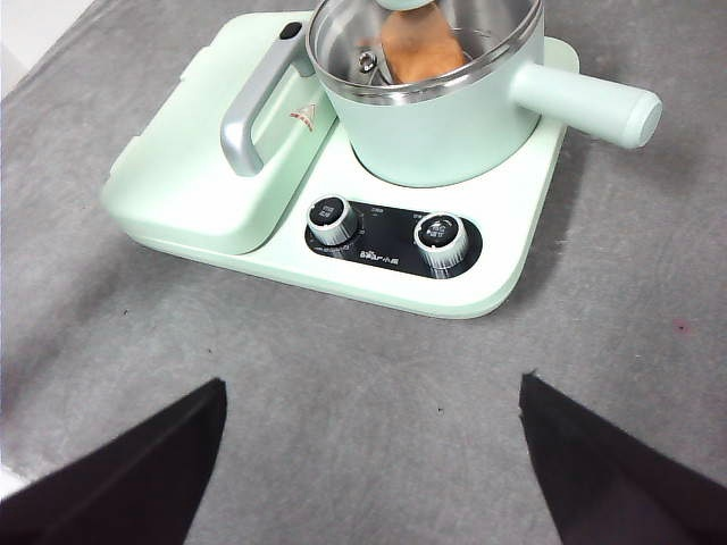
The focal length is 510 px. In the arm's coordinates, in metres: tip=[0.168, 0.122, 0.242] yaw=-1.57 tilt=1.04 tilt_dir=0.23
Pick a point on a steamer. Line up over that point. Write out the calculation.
Steamer: pixel (437, 126)
Spot straight below the gripper: (510, 540)
Gap right in the picture ~ 0.005 m (as if seen from straight overhead; perspective puts the point's pixel left of the landing spot)
Gap up in the picture ~ 0.217 m
Picture right, in the arm's axes = (cos(yaw), sin(yaw)) = (cos(-1.57), sin(-1.57)) = (0.001, -1.000)
Picture up, in the arm's axes = (-sin(yaw), cos(yaw)) = (1.000, 0.001)
Move = gap right * picture right + gap up * picture up = 0.005 * (0.001, -1.000) + 0.217 * (1.000, 0.001) = (0.217, -0.005) m
Goal = tip + move = (0.168, 0.122) + (0.217, -0.005) = (0.385, 0.117) m
Distance to move = sqrt(0.217**2 + (-0.005)**2) = 0.217 m
Lined up before the move (within 0.02 m)? 0.217 >= 0.02, so no
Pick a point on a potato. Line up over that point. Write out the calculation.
Potato: pixel (420, 48)
Spot straight below the gripper: (510, 540)
Gap right in the picture ~ 0.004 m
Gap up in the picture ~ 0.262 m
Picture right, in the arm's axes = (cos(yaw), sin(yaw)) = (cos(-1.57), sin(-1.57)) = (0.001, -1.000)
Picture up, in the arm's axes = (-sin(yaw), cos(yaw)) = (1.000, 0.001)
Move = gap right * picture right + gap up * picture up = 0.004 * (0.001, -1.000) + 0.262 * (1.000, 0.001) = (0.262, -0.004) m
Goal = tip + move = (0.168, 0.122) + (0.262, -0.004) = (0.430, 0.118) m
Distance to move = sqrt(0.262**2 + (-0.004)**2) = 0.262 m
Lined up before the move (within 0.02 m)? 0.262 >= 0.02, so no
